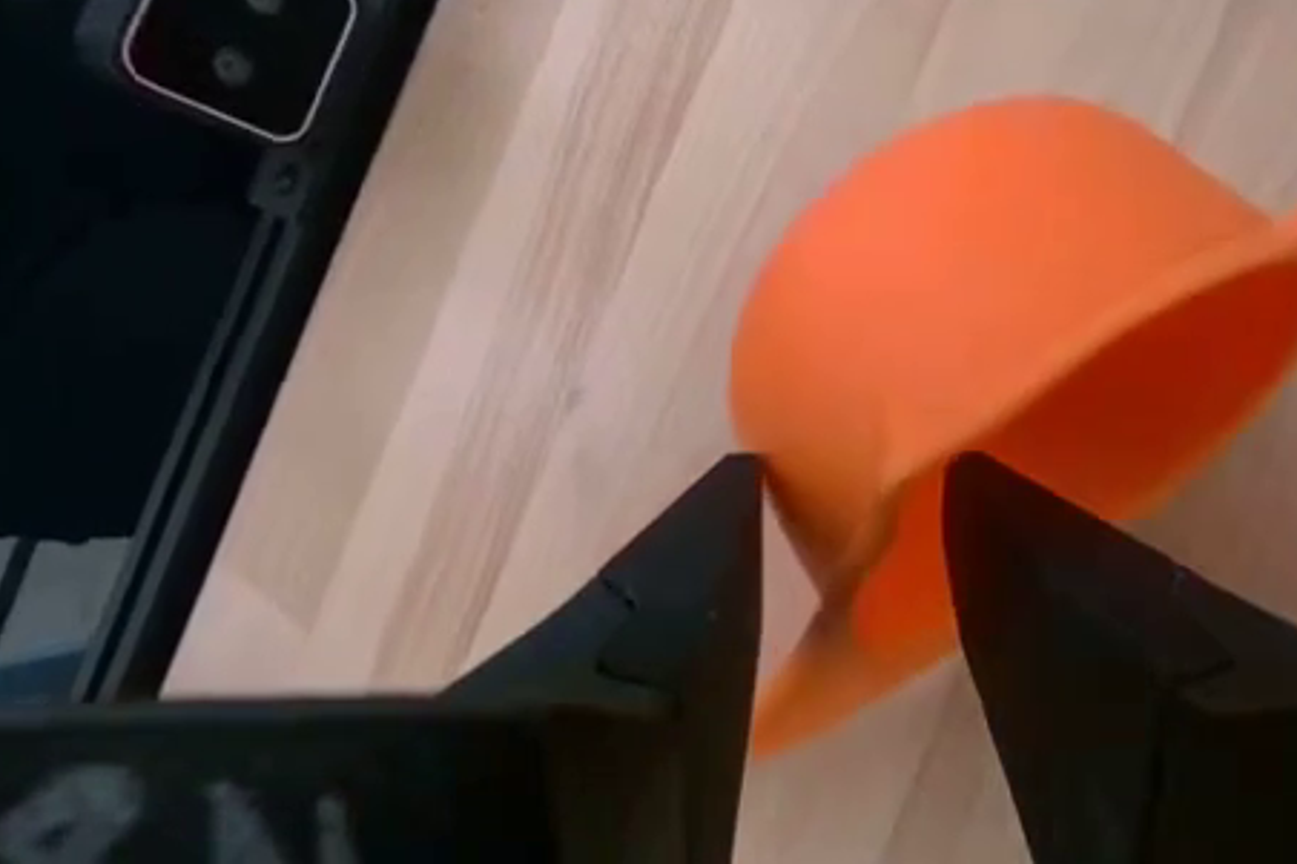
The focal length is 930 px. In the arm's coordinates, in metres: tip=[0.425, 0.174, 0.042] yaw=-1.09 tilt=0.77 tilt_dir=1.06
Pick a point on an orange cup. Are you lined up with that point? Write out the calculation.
Orange cup: at (1037, 348)
Where the gripper would land if lowered vertically: (867, 502)
Gap right in the picture ≈ 0.024 m
Gap up in the picture ≈ 0.012 m
Picture right, in the arm's axes = (cos(yaw), sin(yaw)) = (cos(-1.09), sin(-1.09)) = (0.462, -0.887)
Picture up, in the arm's axes = (-sin(yaw), cos(yaw)) = (0.887, 0.462)
Move = gap right × picture right + gap up × picture up = 0.024 × (0.462, -0.887) + 0.012 × (0.887, 0.462) = (0.022, -0.016) m
Target = tip + move = (0.425, 0.174) + (0.022, -0.016) = (0.447, 0.158) m
Distance to move = √(0.022² + (-0.016)²) = 0.027 m
Lined up (within 0.02 m)? 0.027 ≥ 0.02, so no
